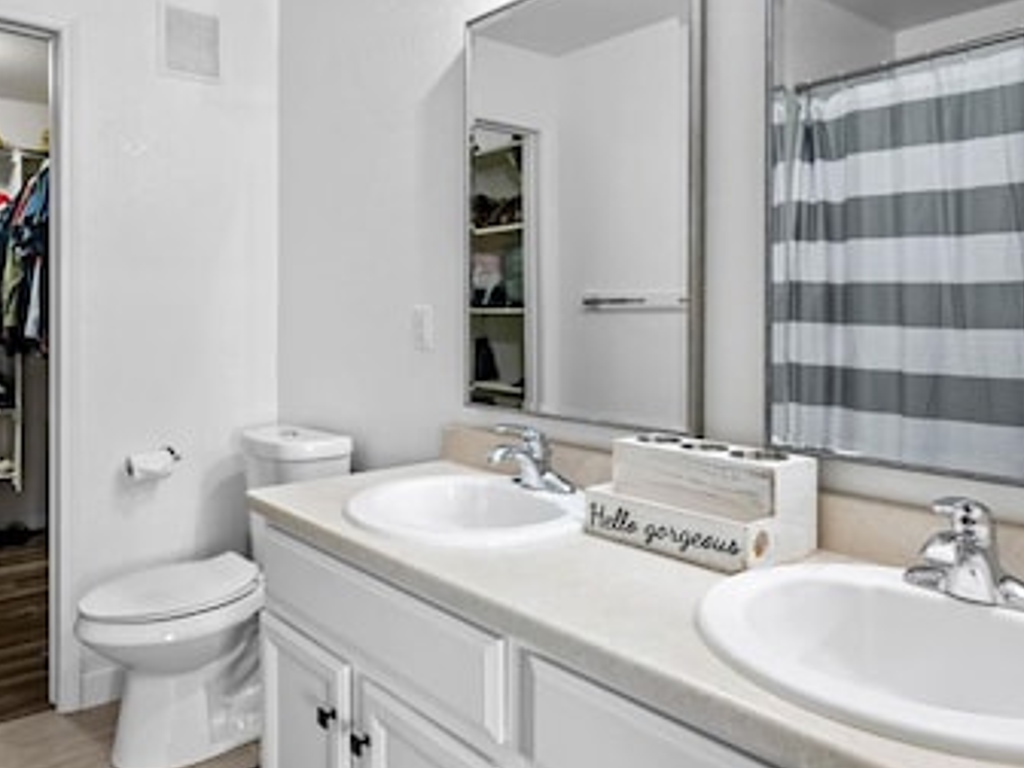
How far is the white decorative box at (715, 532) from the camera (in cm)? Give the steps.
Opposite edges: (586, 504), (812, 551)
True size ≈ 34.5 cm
Size in the image = √((812 - 586)² + (551 - 504)²) = 231 px
Focal length ≈ 790 px
Distance from the camera = focal length × true size / size in the image = 790 × 34.5 / 231 = 118.0 cm
